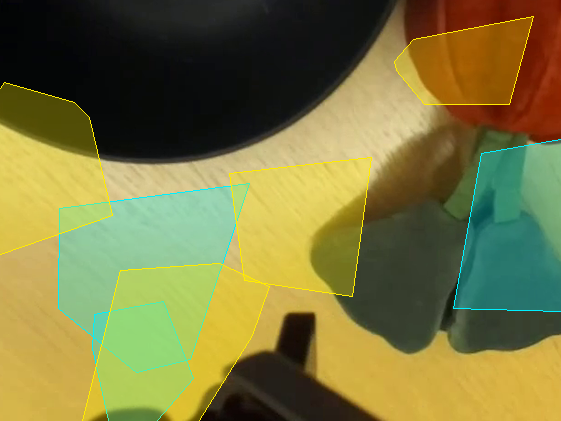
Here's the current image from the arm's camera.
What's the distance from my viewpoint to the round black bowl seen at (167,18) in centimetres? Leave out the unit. 27.2
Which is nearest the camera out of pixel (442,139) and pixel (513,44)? pixel (513,44)
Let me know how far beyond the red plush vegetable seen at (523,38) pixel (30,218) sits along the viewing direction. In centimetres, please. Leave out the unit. 12.2
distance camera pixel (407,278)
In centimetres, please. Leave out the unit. 29.2
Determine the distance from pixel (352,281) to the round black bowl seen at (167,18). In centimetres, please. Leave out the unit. 13.5
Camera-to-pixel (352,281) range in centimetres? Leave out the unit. 30.5
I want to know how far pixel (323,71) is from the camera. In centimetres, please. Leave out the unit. 22.1
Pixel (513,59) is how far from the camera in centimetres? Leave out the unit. 20.7
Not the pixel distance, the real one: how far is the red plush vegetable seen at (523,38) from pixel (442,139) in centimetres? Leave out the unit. 8.3
